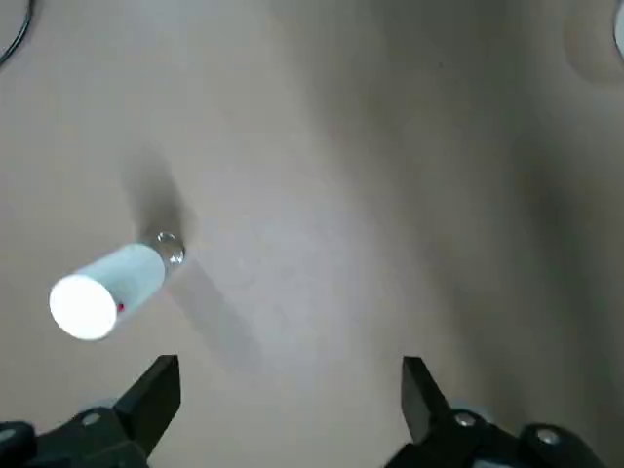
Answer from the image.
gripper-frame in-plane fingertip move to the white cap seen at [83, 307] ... left by 200 millimetres, down by 32 millimetres
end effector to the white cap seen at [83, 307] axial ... 172 millimetres
